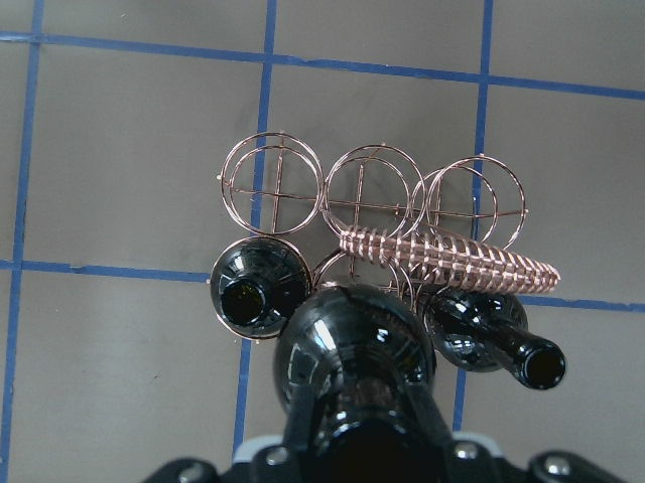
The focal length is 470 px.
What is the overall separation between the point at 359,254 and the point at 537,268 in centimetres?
7.4

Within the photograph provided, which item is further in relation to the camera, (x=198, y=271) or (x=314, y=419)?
(x=198, y=271)

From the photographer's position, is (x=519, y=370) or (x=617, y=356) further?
(x=617, y=356)

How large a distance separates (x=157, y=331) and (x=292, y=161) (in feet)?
0.756

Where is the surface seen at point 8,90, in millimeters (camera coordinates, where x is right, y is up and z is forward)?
(-332, 154, 479)

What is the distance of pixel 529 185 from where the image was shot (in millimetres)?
510

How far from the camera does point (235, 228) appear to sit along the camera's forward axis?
495mm

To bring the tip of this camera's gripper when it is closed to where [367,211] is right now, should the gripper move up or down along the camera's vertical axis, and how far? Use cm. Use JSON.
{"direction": "up", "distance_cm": 8.9}

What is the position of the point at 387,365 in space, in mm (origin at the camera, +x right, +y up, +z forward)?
(20, -44, 160)

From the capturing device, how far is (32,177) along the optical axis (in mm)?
482

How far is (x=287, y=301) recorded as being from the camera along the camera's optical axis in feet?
1.049

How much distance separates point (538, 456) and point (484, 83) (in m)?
0.470

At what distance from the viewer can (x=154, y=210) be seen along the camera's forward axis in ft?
1.607

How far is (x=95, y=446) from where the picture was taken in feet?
1.611

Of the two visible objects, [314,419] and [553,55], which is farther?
[553,55]

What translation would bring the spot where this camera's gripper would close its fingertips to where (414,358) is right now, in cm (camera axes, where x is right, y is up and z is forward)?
(2.3, 1.2, 2.6)

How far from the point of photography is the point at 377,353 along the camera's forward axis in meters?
0.168

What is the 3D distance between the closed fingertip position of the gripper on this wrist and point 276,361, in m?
0.056

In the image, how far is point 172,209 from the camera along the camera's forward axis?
49.1 centimetres

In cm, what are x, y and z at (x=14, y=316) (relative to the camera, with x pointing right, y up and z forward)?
(-32.8, -8.2, 48.4)

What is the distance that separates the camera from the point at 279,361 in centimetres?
20.0

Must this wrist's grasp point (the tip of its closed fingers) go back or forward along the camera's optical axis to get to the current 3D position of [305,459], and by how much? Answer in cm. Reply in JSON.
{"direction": "back", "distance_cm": 4.4}

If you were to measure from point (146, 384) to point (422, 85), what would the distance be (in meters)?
0.436

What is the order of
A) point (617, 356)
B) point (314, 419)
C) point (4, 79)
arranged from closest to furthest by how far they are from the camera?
1. point (314, 419)
2. point (4, 79)
3. point (617, 356)

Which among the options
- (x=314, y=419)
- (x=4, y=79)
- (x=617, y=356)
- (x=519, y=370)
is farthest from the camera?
(x=617, y=356)

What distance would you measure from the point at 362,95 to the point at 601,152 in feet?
0.894

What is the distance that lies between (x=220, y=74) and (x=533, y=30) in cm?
34.3
